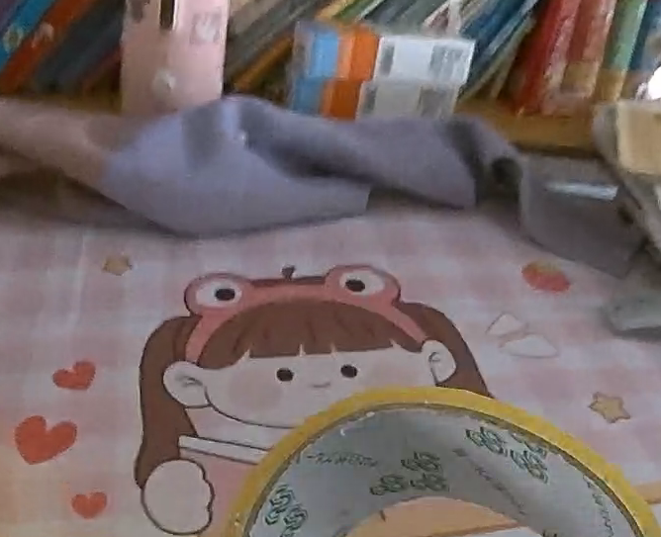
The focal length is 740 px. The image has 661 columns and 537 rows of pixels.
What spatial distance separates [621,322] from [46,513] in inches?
14.74

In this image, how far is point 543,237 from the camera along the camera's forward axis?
0.56 m

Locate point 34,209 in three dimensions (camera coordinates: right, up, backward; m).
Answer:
(-0.221, 0.050, -0.521)

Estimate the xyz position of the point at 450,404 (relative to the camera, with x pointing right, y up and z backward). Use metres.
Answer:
(0.023, -0.026, -0.138)

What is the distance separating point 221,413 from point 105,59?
1.233ft

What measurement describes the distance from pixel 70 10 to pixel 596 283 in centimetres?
48.5

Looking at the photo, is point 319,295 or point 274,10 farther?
point 274,10

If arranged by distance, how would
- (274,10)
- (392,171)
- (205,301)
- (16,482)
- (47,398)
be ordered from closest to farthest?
(16,482)
(47,398)
(205,301)
(392,171)
(274,10)

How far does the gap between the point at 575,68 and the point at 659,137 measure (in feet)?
0.69

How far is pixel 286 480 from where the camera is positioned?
0.14 metres

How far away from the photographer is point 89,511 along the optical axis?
31.5cm

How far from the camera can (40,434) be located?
35.0 cm

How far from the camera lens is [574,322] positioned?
0.48 meters

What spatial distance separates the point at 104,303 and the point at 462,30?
405 mm

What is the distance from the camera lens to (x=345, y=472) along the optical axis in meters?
0.14

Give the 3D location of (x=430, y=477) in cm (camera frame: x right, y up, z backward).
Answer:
(2.0, -4.3, -14.7)

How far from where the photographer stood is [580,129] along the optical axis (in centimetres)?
69.2

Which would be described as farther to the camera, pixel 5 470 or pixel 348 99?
pixel 348 99

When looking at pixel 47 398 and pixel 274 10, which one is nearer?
pixel 47 398

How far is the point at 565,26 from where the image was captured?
0.65 m

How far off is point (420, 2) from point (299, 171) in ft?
0.70

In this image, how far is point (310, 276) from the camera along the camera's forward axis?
19.26 inches

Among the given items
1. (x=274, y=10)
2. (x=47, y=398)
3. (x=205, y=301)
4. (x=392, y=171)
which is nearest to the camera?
(x=47, y=398)
